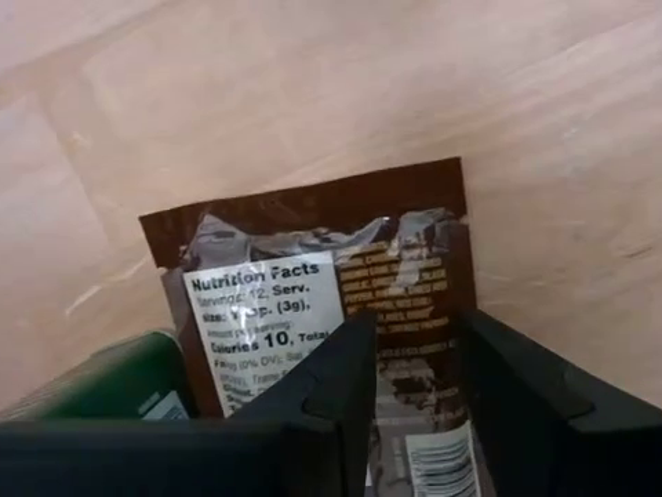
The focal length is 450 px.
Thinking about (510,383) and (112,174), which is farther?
(112,174)

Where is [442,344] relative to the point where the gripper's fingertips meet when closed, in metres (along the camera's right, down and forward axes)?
(0.008, 0.004, 0.002)

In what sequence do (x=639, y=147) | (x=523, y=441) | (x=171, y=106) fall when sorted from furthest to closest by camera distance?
1. (x=171, y=106)
2. (x=639, y=147)
3. (x=523, y=441)

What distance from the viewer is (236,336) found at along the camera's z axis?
4.76 inches

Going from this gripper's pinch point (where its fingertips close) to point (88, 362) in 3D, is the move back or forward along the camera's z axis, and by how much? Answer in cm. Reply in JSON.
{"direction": "forward", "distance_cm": 1.8}

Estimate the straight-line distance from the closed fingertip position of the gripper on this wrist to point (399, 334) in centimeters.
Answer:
0.5

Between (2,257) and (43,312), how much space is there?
0.020 m

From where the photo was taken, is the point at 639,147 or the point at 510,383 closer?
the point at 510,383

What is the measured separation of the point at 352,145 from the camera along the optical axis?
10.9 cm

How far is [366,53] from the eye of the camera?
0.340ft

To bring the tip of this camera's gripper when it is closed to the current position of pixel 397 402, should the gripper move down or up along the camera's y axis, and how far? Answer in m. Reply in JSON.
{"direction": "down", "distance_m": 0.019}

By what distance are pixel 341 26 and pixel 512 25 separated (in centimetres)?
3.8

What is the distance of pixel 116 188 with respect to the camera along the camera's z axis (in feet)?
0.414

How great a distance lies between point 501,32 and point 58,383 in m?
0.130

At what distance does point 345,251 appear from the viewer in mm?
113

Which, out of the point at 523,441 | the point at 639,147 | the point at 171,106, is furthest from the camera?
the point at 171,106

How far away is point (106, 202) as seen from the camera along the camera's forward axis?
0.128 metres

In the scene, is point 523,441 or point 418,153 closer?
point 523,441

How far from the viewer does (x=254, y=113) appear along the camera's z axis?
11.3 cm

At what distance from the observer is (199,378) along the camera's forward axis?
128 millimetres

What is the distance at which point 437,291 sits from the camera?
109 mm

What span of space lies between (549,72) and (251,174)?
7.5 centimetres

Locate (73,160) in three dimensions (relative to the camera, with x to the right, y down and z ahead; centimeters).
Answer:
(-6.9, -2.4, 12.7)

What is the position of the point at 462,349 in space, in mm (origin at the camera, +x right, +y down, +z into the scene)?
(28, 22, 94)

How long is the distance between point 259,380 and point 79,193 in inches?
2.81

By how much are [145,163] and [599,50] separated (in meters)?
0.113

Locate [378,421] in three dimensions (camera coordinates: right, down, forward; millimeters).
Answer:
(13, 45, 115)
